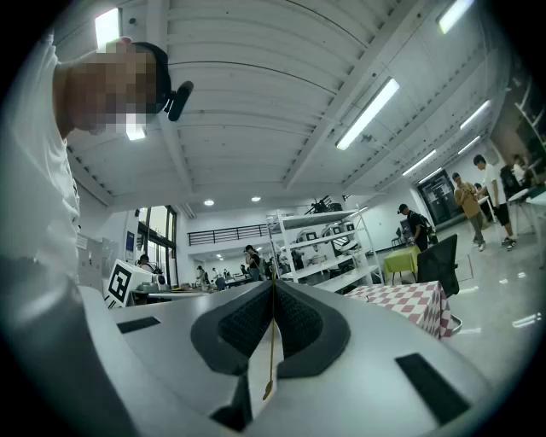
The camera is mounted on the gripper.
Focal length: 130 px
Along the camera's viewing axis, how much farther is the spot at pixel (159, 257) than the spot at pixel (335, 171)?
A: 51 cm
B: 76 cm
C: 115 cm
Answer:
C
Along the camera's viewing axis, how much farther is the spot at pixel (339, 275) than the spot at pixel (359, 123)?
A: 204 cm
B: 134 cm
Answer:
B
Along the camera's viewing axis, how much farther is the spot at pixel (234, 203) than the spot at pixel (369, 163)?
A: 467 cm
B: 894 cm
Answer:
A
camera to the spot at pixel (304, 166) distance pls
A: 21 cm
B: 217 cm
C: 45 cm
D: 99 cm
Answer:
B
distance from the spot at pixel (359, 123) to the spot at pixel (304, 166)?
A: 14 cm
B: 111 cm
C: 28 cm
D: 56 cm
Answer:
B
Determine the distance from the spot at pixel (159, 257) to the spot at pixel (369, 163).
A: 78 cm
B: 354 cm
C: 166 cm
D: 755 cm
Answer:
D
